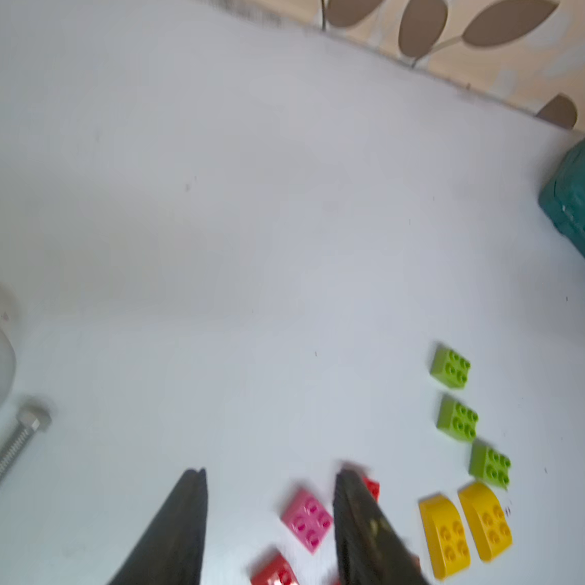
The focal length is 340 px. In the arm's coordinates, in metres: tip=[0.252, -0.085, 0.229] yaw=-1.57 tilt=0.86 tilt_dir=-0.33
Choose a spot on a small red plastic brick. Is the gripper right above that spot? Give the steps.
Small red plastic brick: pixel (308, 518)
Spot straight below the gripper: (180, 441)
Gap right in the image ≈ 0.108 m
Gap up in the image ≈ -0.059 m
Image right, in the arm's axes = (cos(yaw), sin(yaw)) = (cos(-1.57), sin(-1.57)) = (0.001, -1.000)
Image up, in the arm's axes = (-sin(yaw), cos(yaw)) = (1.000, 0.001)
Move = gap right × image right + gap up × image up = 0.108 × (0.001, -1.000) + (-0.059) × (1.000, 0.001) = (-0.059, -0.108) m
New position = tip + move = (0.252, -0.085) + (-0.059, -0.108) = (0.193, -0.193) m
Length of the move = √((-0.059)² + (-0.108)²) = 0.123 m
Lined up (within 0.02 m)? 0.123 ≥ 0.02, so no
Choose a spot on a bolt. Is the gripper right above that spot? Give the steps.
Bolt: pixel (32, 416)
Spot straight below the gripper: (180, 441)
Gap right in the image ≈ -0.107 m
Gap up in the image ≈ 0.018 m
Image right, in the arm's axes = (cos(yaw), sin(yaw)) = (cos(-1.57), sin(-1.57)) = (0.001, -1.000)
Image up, in the arm's axes = (-sin(yaw), cos(yaw)) = (1.000, 0.001)
Move = gap right × image right + gap up × image up = -0.107 × (0.001, -1.000) + 0.018 × (1.000, 0.001) = (0.018, 0.107) m
New position = tip + move = (0.252, -0.085) + (0.018, 0.107) = (0.270, 0.022) m
Length of the move = √(0.018² + 0.107²) = 0.109 m
Lined up (within 0.02 m)? 0.109 ≥ 0.02, so no
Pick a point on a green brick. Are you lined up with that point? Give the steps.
Green brick: pixel (458, 418)
Spot straight below the gripper: (180, 441)
Gap right in the image ≈ 0.282 m
Gap up in the image ≈ 0.015 m
Image right, in the arm's axes = (cos(yaw), sin(yaw)) = (cos(-1.57), sin(-1.57)) = (0.001, -1.000)
Image up, in the arm's axes = (-sin(yaw), cos(yaw)) = (1.000, 0.001)
Move = gap right × image right + gap up × image up = 0.282 × (0.001, -1.000) + 0.015 × (1.000, 0.001) = (0.015, -0.282) m
New position = tip + move = (0.252, -0.085) + (0.015, -0.282) = (0.267, -0.367) m
Length of the move = √(0.015² + (-0.282)²) = 0.282 m
Lined up (within 0.02 m)? 0.282 ≥ 0.02, so no
